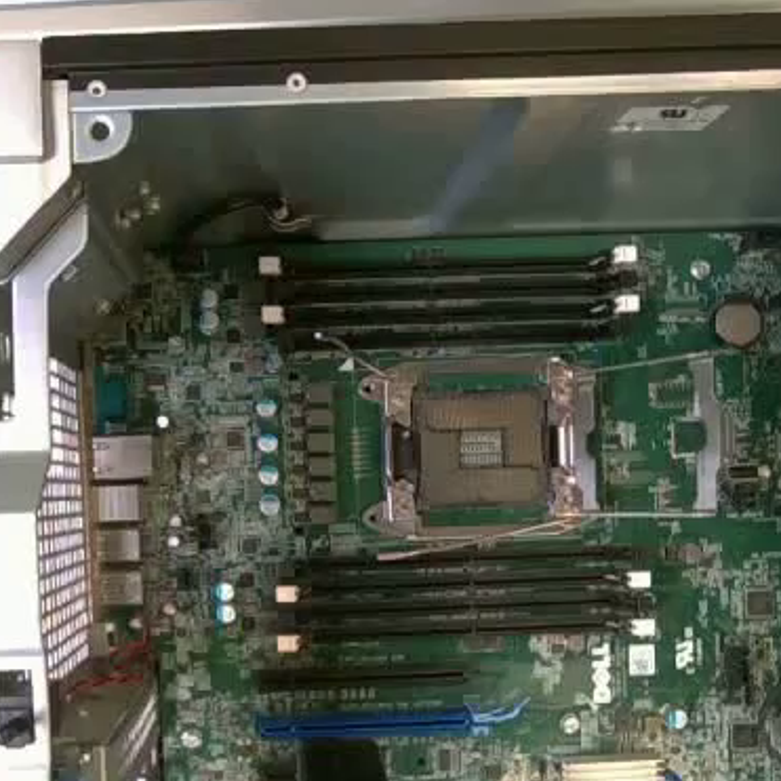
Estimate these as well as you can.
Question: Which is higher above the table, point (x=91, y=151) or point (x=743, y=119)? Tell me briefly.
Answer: It's point (x=91, y=151).

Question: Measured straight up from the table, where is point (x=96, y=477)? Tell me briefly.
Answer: Its height is 4.3cm.

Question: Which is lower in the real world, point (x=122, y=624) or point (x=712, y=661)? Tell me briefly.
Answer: It's point (x=712, y=661).

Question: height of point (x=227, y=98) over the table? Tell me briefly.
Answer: Its height is 15.1cm.

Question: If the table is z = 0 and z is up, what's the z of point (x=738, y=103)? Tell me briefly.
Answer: It's 12.1cm up.

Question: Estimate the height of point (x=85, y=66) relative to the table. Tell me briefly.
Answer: Its height is 16.1cm.

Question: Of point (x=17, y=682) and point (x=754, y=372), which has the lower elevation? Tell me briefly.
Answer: Point (x=754, y=372) is lower.

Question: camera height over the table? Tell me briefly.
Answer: It's 36.8cm up.

